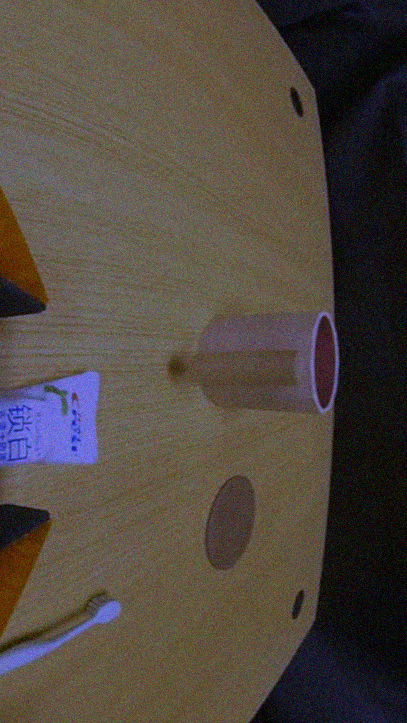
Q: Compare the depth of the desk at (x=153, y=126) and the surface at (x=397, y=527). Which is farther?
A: the surface at (x=397, y=527)
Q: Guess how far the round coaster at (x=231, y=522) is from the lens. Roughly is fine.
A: 34 centimetres
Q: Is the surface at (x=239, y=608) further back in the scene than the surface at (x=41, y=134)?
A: yes
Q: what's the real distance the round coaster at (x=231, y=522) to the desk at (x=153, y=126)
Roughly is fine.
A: 34 centimetres
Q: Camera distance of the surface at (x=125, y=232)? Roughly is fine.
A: 23 centimetres
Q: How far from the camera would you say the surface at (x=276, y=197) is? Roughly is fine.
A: 43 centimetres
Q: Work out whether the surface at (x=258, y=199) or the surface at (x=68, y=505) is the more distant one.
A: the surface at (x=258, y=199)
